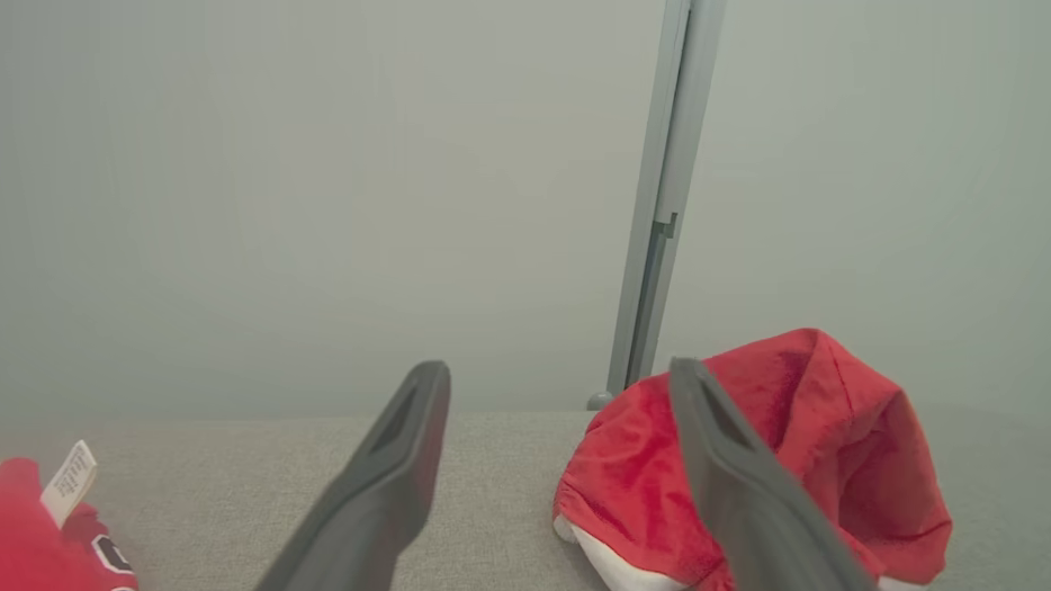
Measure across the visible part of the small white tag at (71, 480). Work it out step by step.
Actual size ≈ 3.1 cm
Edges: (49, 513), (90, 454)
Size in the image = √((90 - 49)² + (513 - 454)²) = 72 px
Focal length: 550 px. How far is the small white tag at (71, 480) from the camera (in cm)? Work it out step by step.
Depth = focal length · actual size / size in the image = 550 · 3.1 / 72 = 23.7 cm
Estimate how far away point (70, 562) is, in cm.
20.9
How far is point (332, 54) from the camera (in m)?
0.548
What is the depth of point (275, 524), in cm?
29.6
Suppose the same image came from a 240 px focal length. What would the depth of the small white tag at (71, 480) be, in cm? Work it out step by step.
Depth = focal length · actual size / size in the image = 240 · 3.1 / 72 = 10.3 cm
